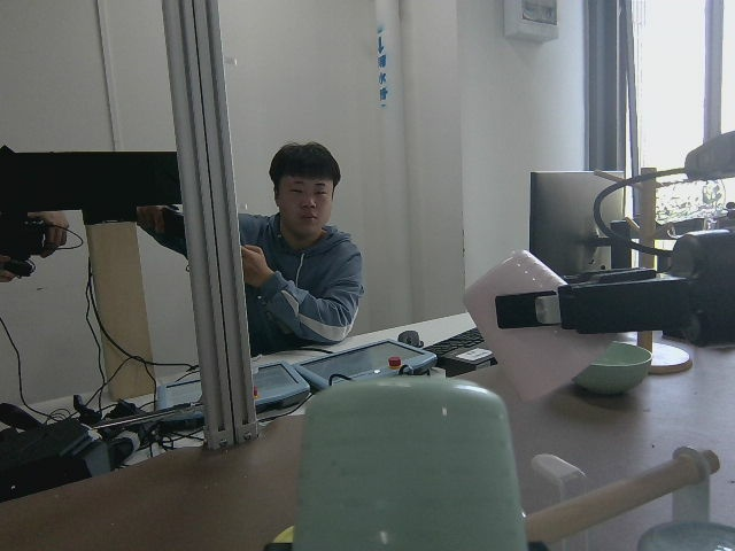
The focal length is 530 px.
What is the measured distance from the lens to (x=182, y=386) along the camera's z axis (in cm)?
118.2

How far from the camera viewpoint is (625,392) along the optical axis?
0.815 meters

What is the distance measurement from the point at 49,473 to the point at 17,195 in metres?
0.645

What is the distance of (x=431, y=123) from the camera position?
2.685 m

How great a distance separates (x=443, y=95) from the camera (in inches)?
102.13

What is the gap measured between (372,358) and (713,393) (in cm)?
71.3

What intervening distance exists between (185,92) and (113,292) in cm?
68.2

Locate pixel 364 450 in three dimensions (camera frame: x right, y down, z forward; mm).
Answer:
(-1, 39, 120)

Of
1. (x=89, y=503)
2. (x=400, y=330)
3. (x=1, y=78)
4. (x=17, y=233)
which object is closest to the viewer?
(x=89, y=503)

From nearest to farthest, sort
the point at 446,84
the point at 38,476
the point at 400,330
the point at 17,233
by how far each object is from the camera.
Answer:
the point at 38,476
the point at 17,233
the point at 400,330
the point at 446,84

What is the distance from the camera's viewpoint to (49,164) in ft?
3.547

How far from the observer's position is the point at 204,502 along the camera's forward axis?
575 millimetres

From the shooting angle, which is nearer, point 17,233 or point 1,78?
point 17,233

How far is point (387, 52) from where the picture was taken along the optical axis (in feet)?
9.019

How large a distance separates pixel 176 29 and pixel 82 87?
201.7cm

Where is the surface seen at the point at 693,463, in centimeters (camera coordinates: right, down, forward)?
(16.4, 9.3, 26.8)

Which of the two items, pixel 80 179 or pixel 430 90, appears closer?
pixel 80 179

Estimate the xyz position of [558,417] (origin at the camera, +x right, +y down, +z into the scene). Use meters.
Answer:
(0.264, 0.193, 0.741)

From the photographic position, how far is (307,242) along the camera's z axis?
1.617m

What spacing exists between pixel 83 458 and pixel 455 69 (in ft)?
7.659

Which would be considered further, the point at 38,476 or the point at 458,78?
the point at 458,78

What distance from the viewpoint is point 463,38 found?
2.504 metres

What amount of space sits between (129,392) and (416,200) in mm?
1922
